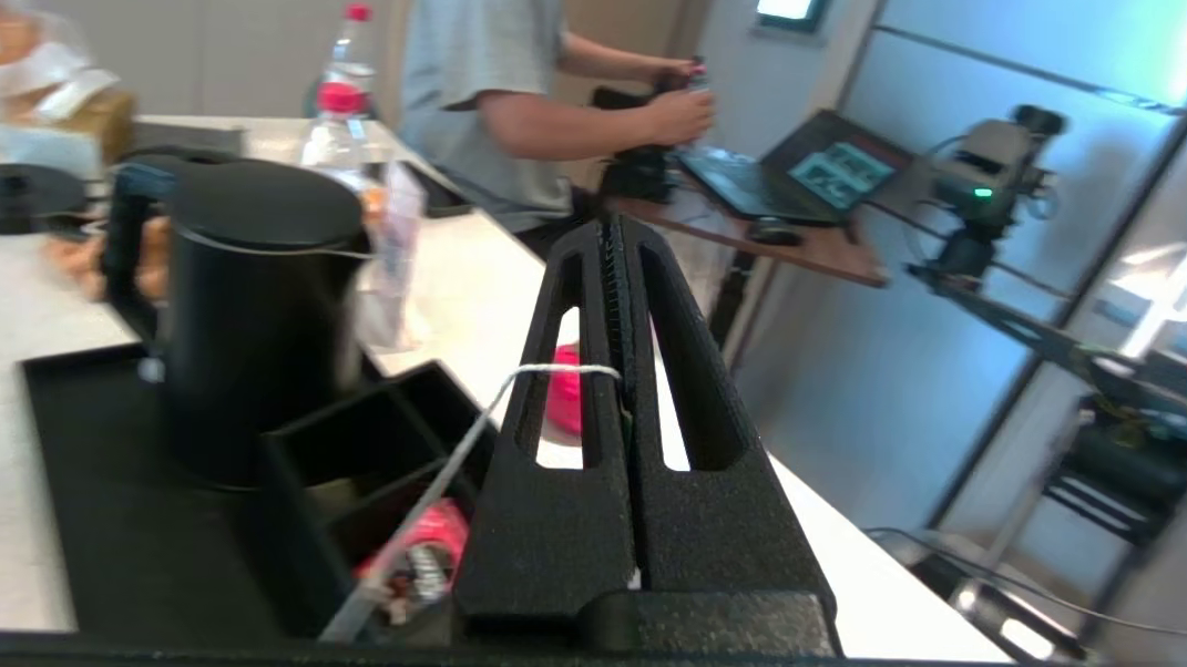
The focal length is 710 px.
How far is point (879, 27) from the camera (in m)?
1.554
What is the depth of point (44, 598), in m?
0.387
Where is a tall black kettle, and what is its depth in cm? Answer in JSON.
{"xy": [253, 311], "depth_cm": 42.1}
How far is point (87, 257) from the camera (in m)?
0.633
